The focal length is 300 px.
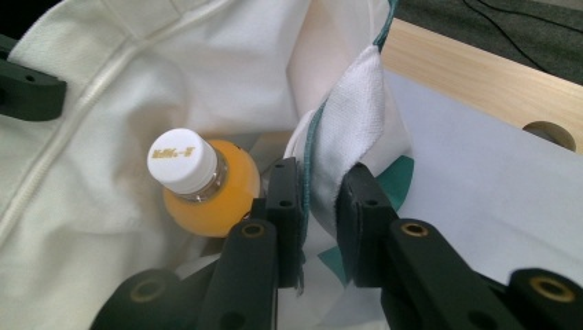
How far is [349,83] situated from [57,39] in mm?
124

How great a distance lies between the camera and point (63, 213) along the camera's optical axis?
13.8 centimetres

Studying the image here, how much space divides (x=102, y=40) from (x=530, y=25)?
1441 mm

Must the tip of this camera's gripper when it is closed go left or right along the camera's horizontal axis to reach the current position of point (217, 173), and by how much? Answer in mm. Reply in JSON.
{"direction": "left", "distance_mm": 48}

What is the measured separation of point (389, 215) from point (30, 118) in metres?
0.143

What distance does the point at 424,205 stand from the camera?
281 mm

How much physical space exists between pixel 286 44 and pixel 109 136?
0.107m

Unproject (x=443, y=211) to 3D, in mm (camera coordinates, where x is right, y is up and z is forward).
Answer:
(143, -42, 277)

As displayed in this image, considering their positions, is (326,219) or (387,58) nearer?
(326,219)

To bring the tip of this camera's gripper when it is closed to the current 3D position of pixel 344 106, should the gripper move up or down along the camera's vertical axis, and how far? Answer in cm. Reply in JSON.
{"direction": "up", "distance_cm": 2.9}

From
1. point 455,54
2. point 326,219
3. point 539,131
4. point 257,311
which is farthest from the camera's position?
point 455,54

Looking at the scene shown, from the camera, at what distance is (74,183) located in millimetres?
137

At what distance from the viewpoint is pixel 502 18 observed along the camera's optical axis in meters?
1.119

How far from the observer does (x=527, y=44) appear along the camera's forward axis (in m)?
1.064

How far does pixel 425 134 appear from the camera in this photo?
0.309 metres

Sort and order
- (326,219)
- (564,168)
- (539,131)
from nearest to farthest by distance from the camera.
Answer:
(326,219), (564,168), (539,131)

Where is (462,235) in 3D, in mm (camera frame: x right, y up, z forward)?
(155, -63, 267)

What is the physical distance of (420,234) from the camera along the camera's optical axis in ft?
0.229

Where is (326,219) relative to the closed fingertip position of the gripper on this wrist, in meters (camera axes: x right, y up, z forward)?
(0.005, -0.012, 0.002)

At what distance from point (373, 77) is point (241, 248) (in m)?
0.073

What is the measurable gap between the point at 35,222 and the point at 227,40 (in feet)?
0.408

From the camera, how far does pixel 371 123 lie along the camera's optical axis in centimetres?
9.9

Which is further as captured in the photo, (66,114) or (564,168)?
(564,168)

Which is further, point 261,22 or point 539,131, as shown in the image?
point 539,131

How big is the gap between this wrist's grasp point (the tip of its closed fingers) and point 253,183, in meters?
0.076

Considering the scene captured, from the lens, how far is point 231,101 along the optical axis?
18.7cm

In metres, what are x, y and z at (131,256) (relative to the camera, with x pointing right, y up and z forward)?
(-0.097, -0.055, 0.181)
